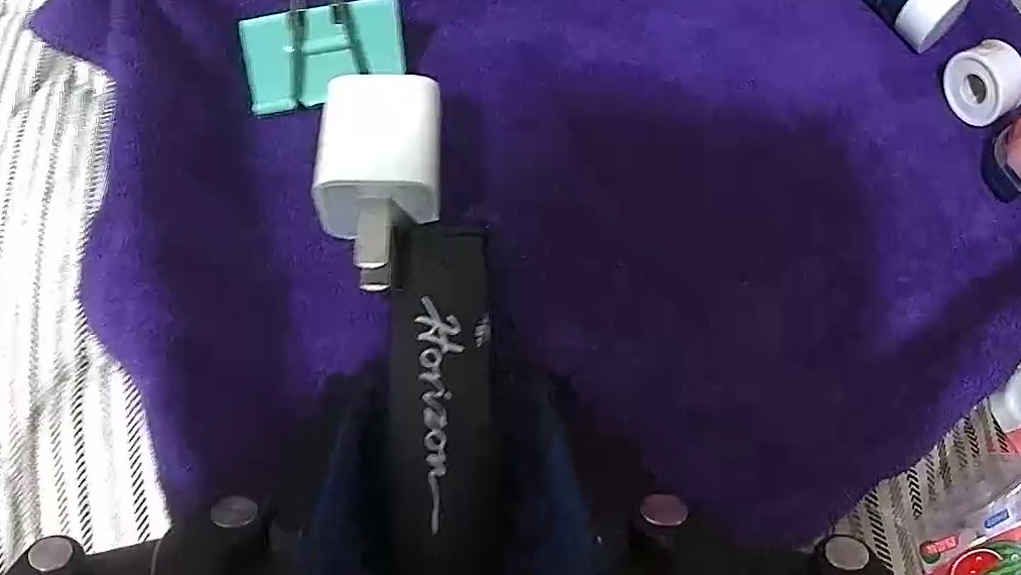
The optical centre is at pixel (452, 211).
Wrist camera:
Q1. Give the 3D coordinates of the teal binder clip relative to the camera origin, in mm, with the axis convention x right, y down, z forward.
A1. (-32, -48, 153)

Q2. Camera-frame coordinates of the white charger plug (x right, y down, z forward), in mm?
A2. (-14, -16, 125)

